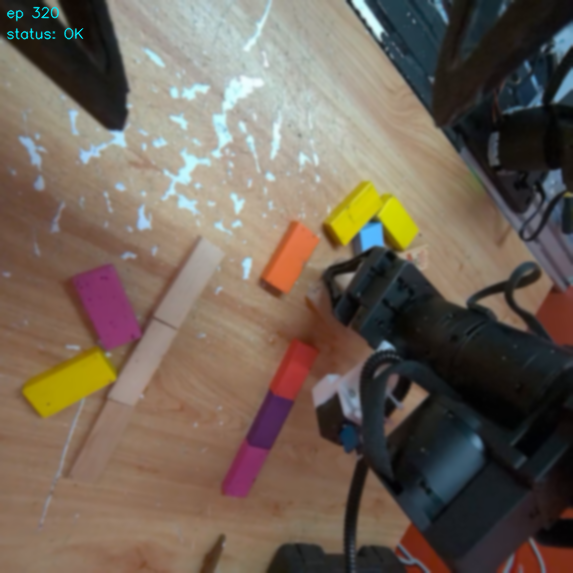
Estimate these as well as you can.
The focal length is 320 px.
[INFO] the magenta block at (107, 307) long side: 6.1 centimetres
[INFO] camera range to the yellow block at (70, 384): 26.1 centimetres
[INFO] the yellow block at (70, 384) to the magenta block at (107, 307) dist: 6.8 centimetres
